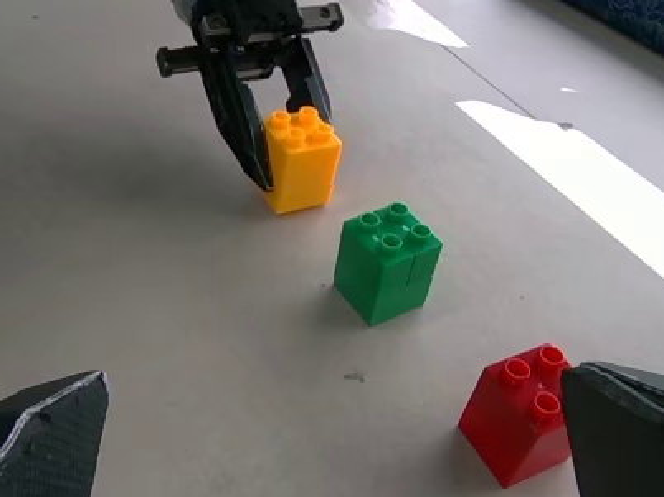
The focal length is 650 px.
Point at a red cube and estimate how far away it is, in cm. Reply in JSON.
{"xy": [519, 413], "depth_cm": 21.8}
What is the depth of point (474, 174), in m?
0.375
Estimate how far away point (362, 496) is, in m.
0.229
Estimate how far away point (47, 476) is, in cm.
7.8
